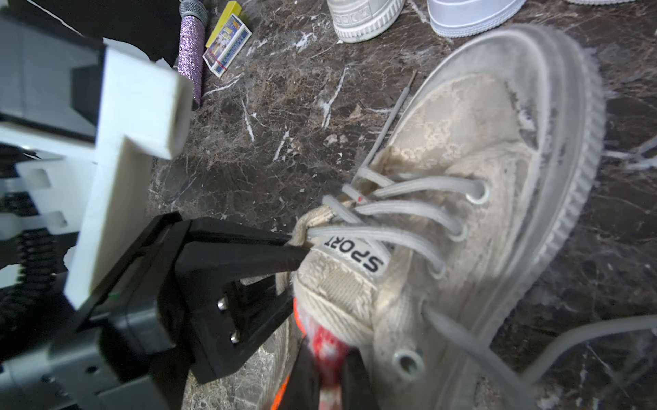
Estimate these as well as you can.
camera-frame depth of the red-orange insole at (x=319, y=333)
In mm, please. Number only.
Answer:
79
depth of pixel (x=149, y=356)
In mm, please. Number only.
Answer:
84
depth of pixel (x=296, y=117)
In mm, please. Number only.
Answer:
282
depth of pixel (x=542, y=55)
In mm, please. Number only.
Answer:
92
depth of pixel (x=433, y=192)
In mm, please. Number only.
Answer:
99
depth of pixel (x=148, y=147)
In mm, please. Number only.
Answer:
85
